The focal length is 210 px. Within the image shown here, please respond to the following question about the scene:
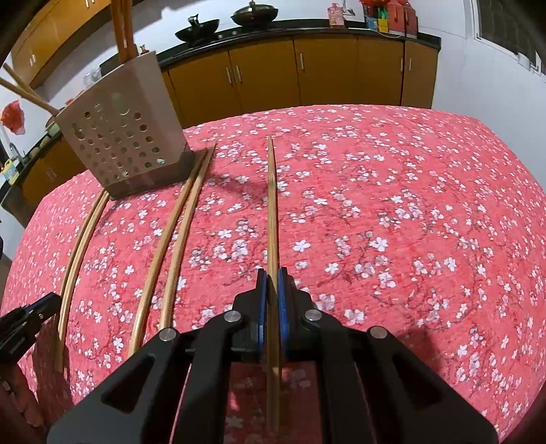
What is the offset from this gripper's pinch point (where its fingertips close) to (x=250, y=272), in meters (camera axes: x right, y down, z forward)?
(-0.016, -0.003, 0.010)

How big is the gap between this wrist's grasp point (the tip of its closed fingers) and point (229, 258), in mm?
39

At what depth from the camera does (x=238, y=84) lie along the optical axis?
1078 millimetres

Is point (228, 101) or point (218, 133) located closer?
point (218, 133)

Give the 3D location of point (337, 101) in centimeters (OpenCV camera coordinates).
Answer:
(44.6, -82.5, 122.5)

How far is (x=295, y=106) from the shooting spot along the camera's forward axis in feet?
4.08

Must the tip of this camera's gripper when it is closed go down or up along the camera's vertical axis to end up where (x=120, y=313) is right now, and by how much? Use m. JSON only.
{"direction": "down", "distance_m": 0.038}

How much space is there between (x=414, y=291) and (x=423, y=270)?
19 mm

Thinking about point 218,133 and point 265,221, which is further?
point 218,133

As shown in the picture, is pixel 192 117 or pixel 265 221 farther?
pixel 192 117

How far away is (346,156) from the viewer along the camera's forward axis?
0.21 meters

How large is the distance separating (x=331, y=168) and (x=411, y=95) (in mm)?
1684

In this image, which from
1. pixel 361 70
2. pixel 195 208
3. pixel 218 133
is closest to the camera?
pixel 195 208

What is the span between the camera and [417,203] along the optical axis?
0.503 feet

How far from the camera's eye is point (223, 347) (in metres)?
0.06

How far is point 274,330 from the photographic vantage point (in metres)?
0.11

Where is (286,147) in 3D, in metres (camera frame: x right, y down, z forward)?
(0.016, -0.085, 0.230)

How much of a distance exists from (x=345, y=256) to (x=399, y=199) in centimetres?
7.8

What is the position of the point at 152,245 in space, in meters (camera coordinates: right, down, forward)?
(-0.108, 0.021, 0.166)

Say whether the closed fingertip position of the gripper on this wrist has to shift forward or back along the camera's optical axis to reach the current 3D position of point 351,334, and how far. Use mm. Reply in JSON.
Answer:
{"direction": "back", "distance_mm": 58}

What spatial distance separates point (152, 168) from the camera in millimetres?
202

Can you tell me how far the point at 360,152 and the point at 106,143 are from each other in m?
0.28

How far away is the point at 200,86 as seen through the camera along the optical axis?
3.429 feet

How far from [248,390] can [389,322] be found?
0.301ft

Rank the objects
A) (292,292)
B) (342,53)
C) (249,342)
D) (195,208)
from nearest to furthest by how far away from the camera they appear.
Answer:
(249,342) < (292,292) < (195,208) < (342,53)

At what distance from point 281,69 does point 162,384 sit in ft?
4.56

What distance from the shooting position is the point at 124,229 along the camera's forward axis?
0.611ft
